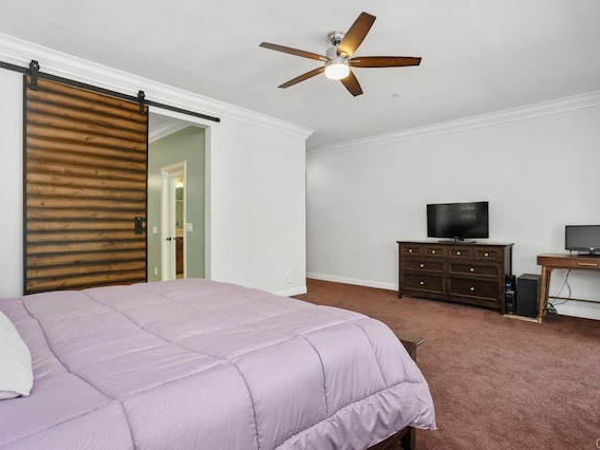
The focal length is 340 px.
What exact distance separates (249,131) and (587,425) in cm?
446

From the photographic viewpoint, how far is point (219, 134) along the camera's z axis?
4.44m

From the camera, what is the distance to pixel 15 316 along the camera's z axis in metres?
1.67

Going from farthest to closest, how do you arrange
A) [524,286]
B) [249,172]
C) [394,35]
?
[249,172]
[524,286]
[394,35]

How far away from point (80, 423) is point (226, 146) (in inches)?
158

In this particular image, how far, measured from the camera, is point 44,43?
296 cm

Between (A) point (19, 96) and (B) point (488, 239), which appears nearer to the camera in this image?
(A) point (19, 96)

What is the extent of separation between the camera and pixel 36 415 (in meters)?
0.84

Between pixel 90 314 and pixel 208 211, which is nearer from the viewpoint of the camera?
pixel 90 314

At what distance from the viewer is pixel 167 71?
3.43 m

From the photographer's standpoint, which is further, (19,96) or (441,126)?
(441,126)

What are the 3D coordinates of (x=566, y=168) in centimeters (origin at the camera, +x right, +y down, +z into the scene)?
(335, -71, 418)

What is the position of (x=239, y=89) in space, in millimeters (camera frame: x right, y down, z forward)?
(-684, -1535, 3872)

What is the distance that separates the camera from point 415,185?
18.2 ft

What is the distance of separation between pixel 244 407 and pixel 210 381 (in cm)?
13

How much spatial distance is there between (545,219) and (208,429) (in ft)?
16.0

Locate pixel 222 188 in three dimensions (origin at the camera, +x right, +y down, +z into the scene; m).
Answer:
(-1.01, -0.48, 4.48)

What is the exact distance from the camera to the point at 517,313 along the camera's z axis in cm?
409

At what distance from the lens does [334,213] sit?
6.71 meters

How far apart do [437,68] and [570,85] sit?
67.3 inches

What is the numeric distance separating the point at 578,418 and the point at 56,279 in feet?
13.4

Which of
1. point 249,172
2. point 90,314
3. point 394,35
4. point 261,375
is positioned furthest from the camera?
point 249,172

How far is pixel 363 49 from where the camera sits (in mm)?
2938
